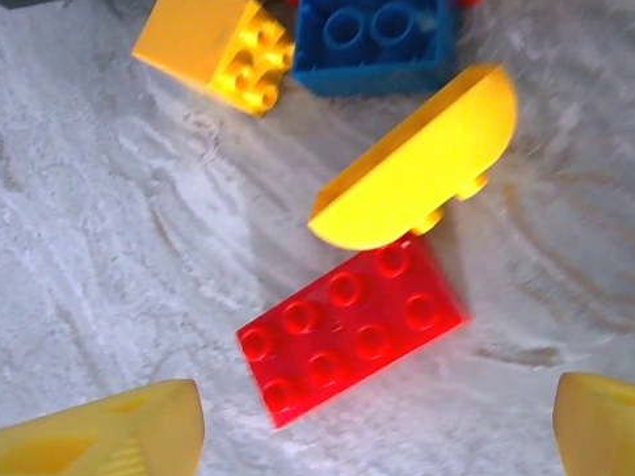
If a detector's box slid from the yellow brick near (209, 36) onto the red lego near (387, 302) by mistake, did it slide right or left?
right

In the camera's image, would moving the blue brick near (375, 36) straight to the left head it toward the yellow brick near (209, 36)?
yes

In standard image coordinates, where y grows downward, which of the red lego near (387, 302) or the blue brick near (375, 36) has the smaller y value?
the blue brick

Rejecting the object shown higher in the frame, which of the red lego near (387, 302) or the blue brick near (375, 36) would be chosen?
the red lego

